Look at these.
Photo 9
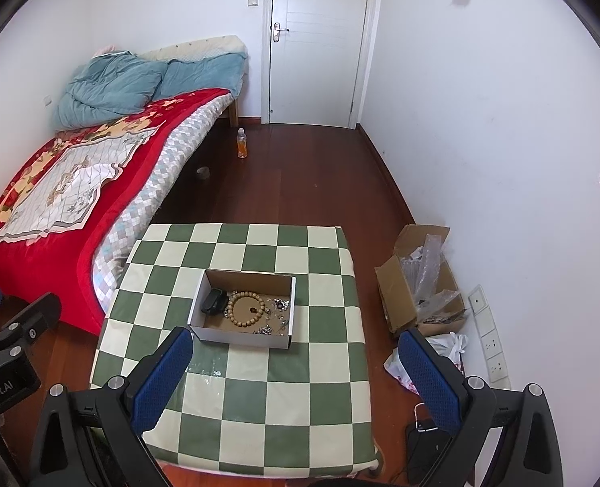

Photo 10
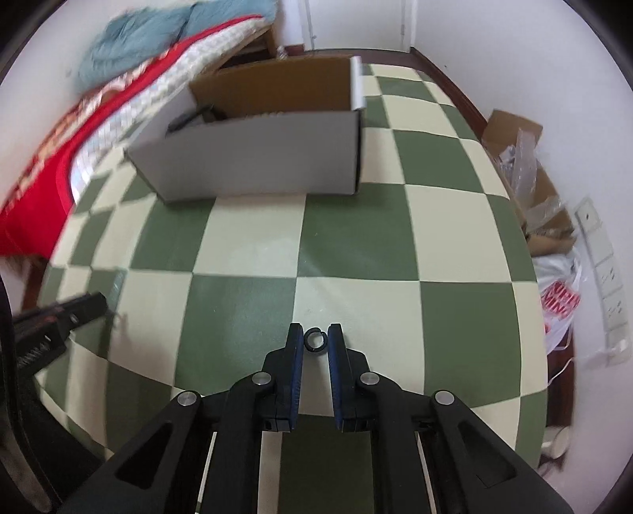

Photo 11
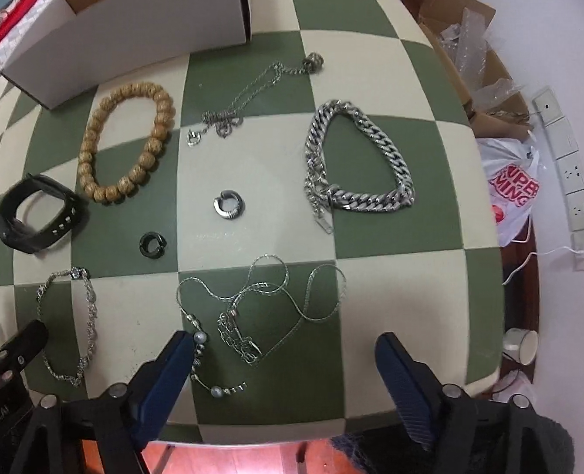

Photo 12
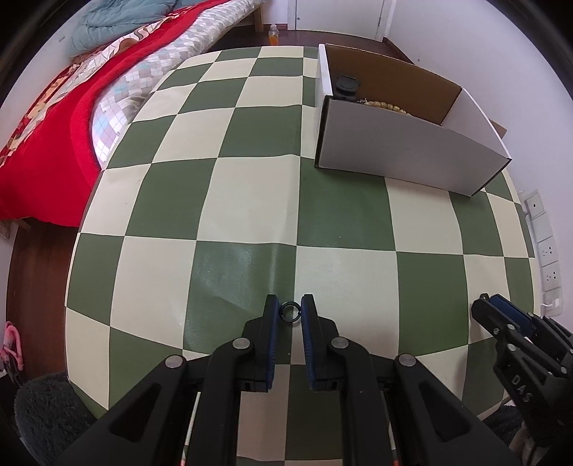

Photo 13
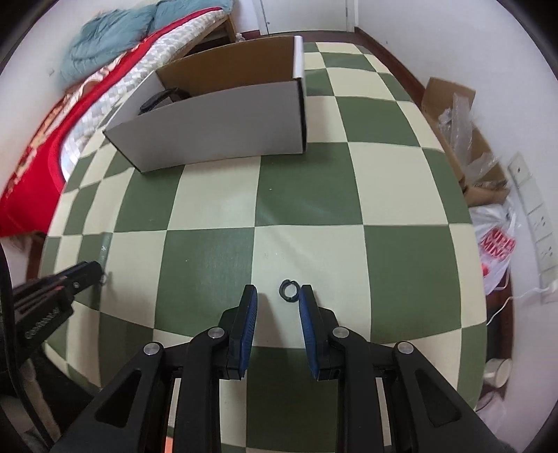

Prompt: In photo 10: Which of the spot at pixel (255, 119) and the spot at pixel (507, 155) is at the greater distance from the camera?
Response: The spot at pixel (507, 155).

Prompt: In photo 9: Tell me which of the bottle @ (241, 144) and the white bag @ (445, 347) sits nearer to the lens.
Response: The white bag.

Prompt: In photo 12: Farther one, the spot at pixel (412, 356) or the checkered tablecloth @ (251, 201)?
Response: The checkered tablecloth @ (251, 201).

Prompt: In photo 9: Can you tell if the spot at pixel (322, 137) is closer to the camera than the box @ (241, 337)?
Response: No.

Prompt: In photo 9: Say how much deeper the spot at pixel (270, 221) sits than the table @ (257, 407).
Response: 96.3 cm.

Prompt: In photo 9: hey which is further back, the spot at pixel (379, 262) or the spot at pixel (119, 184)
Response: The spot at pixel (379, 262).

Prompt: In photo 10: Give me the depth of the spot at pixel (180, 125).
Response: 16.3 cm.

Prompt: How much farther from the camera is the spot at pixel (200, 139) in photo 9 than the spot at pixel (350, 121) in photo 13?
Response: 96.2 cm.

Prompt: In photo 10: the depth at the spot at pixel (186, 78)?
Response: 50.4 cm.

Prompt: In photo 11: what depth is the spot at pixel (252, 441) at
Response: 10.9 cm.

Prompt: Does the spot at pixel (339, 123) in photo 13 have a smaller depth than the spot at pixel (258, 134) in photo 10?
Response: No.

